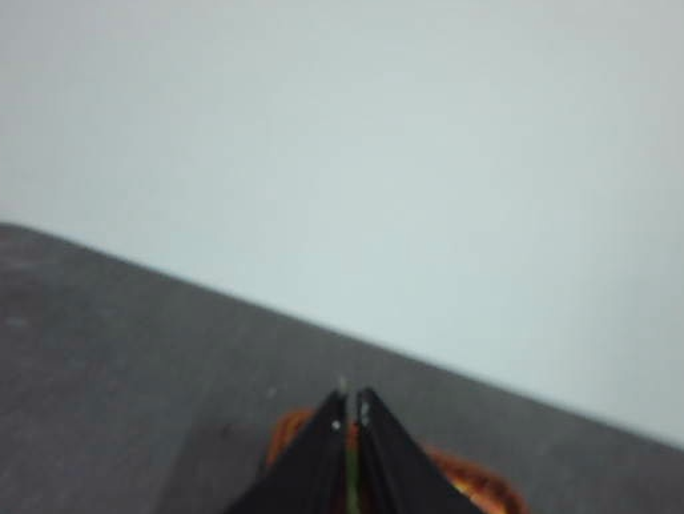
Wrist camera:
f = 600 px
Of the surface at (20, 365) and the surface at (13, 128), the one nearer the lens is the surface at (20, 365).
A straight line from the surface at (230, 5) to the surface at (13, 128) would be 11.7 inches long.
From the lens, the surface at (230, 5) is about 26.8 inches away.
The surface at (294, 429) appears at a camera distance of 17.5 inches.
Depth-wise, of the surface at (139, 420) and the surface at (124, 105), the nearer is the surface at (139, 420).
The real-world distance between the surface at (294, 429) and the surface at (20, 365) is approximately 9.5 inches.
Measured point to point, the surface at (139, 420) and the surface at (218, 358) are 5.6 inches apart.
